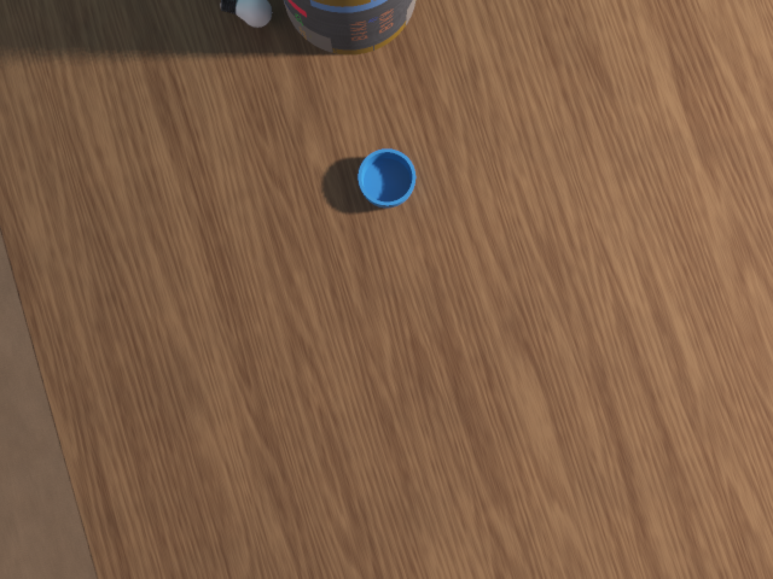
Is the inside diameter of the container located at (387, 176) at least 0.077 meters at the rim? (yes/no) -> No.
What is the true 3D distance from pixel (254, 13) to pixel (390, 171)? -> About 0.172 meters.
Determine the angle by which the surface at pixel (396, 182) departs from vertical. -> About 90°.
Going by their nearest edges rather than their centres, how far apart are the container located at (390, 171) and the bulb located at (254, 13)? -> About 0.144 meters.
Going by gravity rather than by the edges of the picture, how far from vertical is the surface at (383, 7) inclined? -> About 0°.
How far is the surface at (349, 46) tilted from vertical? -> About 1°.
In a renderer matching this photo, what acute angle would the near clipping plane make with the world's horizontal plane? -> About 5°.
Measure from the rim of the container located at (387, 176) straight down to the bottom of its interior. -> About 0.017 meters.
